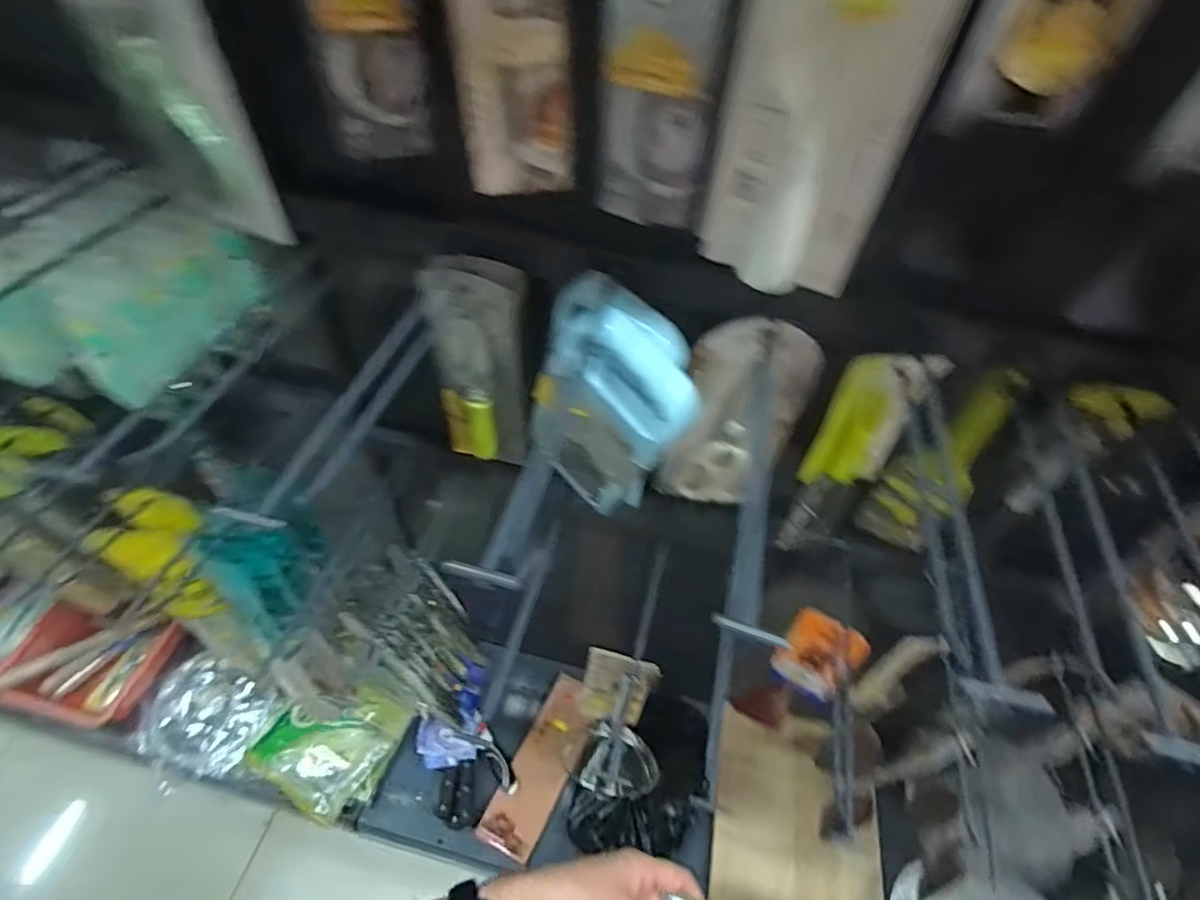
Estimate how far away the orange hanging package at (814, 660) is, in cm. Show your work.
Endpoints: (792, 620), (865, 662)
True size: about 10.6 cm
Size in the image = sqrt((865 - 792)^2 + (662 - 620)^2) = 84 px
Focal length: about 610 px
Depth = focal length * true size / size in the image = 610 * 10.6 / 84 = 77.0 cm
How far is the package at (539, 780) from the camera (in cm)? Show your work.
Endpoints: (581, 682), (494, 848)
True size: about 36.9 cm
Size in the image = sqrt((581 - 494)^2 + (848 - 682)^2) = 187 px
Depth = focal length * true size / size in the image = 610 * 36.9 / 187 = 120.4 cm
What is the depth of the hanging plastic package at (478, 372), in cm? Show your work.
Endpoints: (471, 255), (471, 456)
True size: about 20.5 cm
Size in the image = 456 - 255 = 201 px
Depth = focal length * true size / size in the image = 610 * 20.5 / 201 = 62.2 cm
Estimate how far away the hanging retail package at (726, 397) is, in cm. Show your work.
Endpoints: (766, 318), (710, 503)
True size: about 19.9 cm
Size in the image = sqrt((766 - 710)^2 + (503 - 318)^2) = 193 px
Depth = focal length * true size / size in the image = 610 * 19.9 / 193 = 62.9 cm
